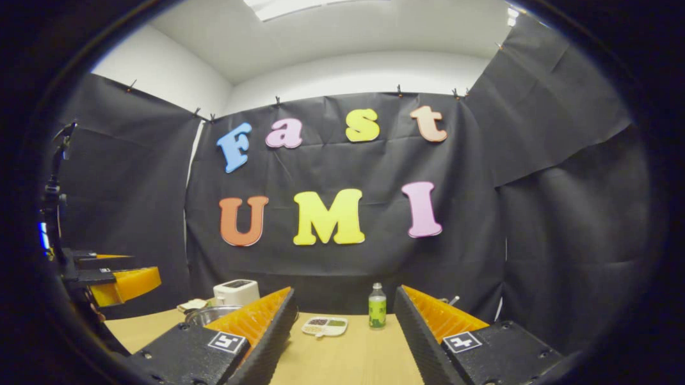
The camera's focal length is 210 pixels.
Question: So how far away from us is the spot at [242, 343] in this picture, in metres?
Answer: 0.060 metres

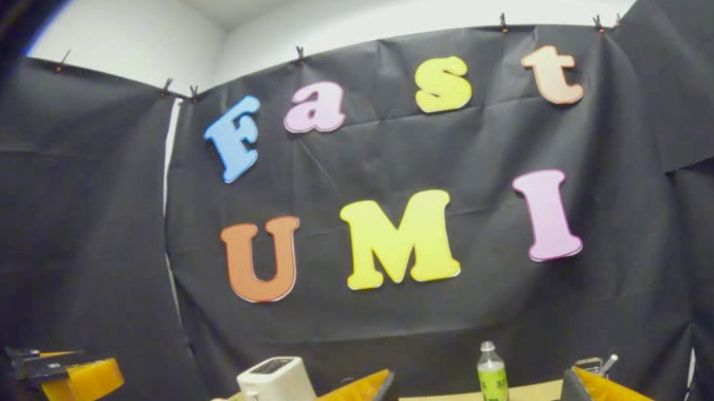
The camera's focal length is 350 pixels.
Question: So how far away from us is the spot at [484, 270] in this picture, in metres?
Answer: 0.927 metres

